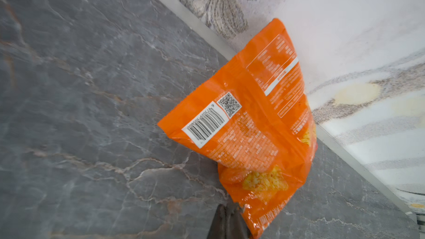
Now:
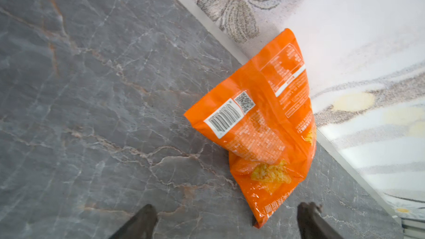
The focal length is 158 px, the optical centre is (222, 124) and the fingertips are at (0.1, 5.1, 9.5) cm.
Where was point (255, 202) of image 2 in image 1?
[248, 213]
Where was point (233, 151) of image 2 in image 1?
[217, 161]
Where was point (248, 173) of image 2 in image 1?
[239, 181]
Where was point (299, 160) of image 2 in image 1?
[295, 165]
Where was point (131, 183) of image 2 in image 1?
[105, 202]
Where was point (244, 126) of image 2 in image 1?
[230, 132]
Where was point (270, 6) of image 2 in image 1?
out of view
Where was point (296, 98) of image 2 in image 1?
[289, 95]
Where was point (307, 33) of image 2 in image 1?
[300, 22]
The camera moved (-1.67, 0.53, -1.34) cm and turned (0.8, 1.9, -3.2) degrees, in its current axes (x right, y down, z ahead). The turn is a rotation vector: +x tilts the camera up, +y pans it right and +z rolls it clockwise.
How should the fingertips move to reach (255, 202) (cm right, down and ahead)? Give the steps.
Same point in image 1: (248, 213)
Lens distortion: small
Corrected for the turn = (248, 213) rotated by (-0.8, -1.9, 3.2) degrees = (238, 217)
Parallax in x = 238 − 255 = -17 px
Pixels from centre = 238 − 222 = 16 px
Depth = (focal length × move right − pixels from centre × move ahead) ÷ parallax = (158 × (-1.67) − 16 × (-1.34)) ÷ (-17) = (-263.86 − (-21.44)) ÷ (-17) = -242.42 ÷ (-17) = 14.3 cm
Right of the camera ≈ 2.9 cm
Down from the camera ≈ 6.6 cm
Offset = (right, down, depth) − fingertips = (2.9, 6.6, 14.3) − (0.1, 5.1, 9.5) = (2.8, 1.5, 4.8) cm
Between the fingers? no
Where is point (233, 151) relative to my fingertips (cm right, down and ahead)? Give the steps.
Same point in image 1: (217, 161)
Lens distortion: small
Corrected for the turn = (217, 161) rotated by (-0.8, -1.9, 3.2) degrees = (210, 163)
Parallax in x = 210 − 233 = -23 px
Pixels from centre = 210 − 222 = -12 px
Depth = (focal length × move right − pixels from centre × move ahead) ÷ parallax = (158 × (-1.67) − (-12) × (-1.34)) ÷ (-23) = (-263.86 − 16.08) ÷ (-23) = -279.94 ÷ (-23) = 12.2 cm
Right of the camera ≈ 0.8 cm
Down from the camera ≈ 1.9 cm
Offset = (right, down, depth) − fingertips = (0.8, 1.9, 12.2) − (0.1, 5.1, 9.5) = (0.7, -3.2, 2.7) cm
Between the fingers? no
